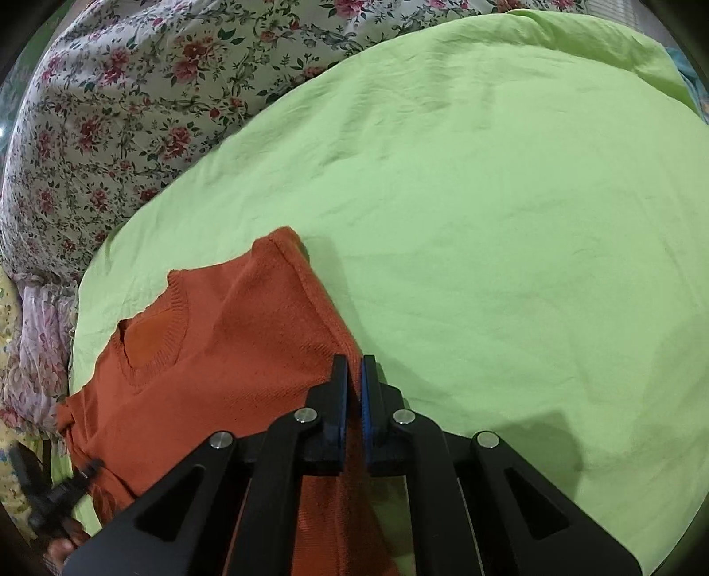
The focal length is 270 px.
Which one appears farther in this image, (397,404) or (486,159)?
(486,159)

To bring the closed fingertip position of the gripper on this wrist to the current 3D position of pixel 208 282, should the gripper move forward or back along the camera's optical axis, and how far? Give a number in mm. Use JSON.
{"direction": "forward", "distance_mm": 58}

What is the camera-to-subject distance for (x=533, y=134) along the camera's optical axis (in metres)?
0.123

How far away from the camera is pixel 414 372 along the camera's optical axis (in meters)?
0.110

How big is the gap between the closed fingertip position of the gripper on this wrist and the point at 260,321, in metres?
0.056

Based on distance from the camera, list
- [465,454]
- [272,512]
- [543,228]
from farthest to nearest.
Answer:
[543,228] → [465,454] → [272,512]

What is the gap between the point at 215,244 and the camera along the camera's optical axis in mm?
214

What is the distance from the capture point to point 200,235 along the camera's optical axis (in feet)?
0.741

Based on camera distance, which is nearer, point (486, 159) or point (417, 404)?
point (417, 404)

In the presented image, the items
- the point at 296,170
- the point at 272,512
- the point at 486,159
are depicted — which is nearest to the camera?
the point at 272,512

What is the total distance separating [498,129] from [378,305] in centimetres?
14.1

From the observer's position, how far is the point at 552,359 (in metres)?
0.084

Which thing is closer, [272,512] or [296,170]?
[272,512]

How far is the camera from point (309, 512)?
0.092m

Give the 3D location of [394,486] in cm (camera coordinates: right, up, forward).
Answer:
(1.8, -8.3, 9.1)

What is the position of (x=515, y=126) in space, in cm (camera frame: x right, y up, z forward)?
(11.0, 10.9, 13.1)

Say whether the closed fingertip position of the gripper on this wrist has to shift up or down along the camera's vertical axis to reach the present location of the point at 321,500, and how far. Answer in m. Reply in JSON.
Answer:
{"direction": "down", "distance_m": 0.059}

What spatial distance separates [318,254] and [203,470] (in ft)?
0.426

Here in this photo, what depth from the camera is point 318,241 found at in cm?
16.4

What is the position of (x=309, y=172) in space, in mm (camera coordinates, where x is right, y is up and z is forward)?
(-32, 89, 192)

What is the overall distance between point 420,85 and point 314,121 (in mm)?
95

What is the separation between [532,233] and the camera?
4.16 inches

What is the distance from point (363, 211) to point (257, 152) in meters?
0.144

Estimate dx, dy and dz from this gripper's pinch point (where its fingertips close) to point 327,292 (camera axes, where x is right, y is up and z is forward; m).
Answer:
(-0.014, 0.035, 0.018)

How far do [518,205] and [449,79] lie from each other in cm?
13.6

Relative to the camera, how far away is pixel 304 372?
0.126 meters

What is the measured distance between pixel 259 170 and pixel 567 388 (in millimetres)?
266
